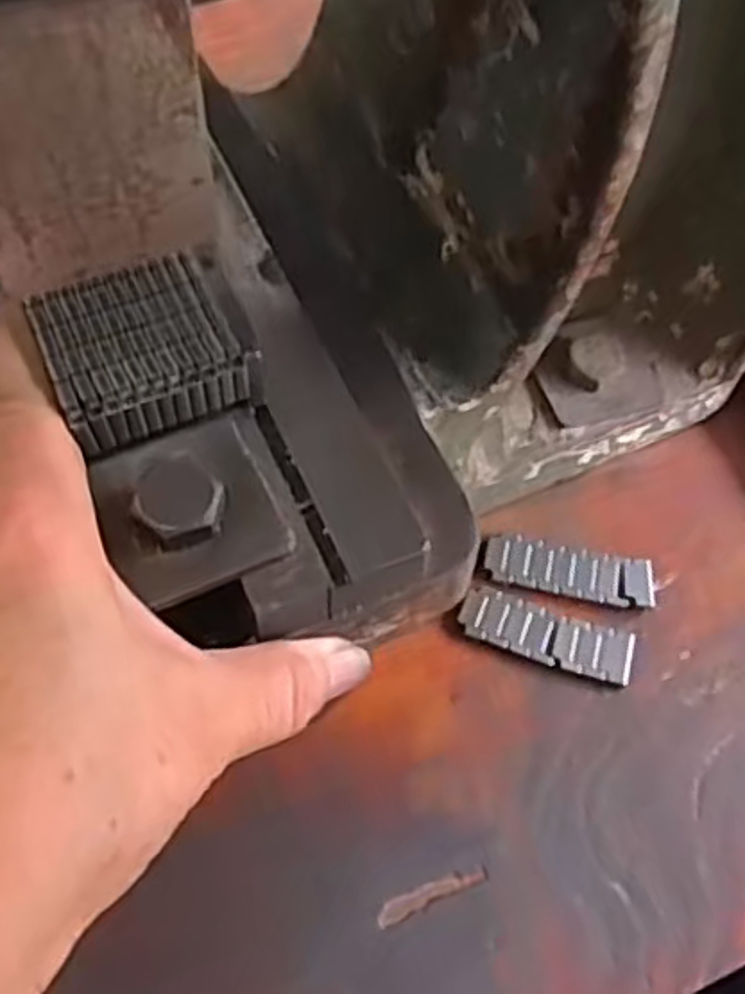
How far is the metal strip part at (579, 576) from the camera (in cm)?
32.6
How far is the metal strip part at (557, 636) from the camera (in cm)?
31.4
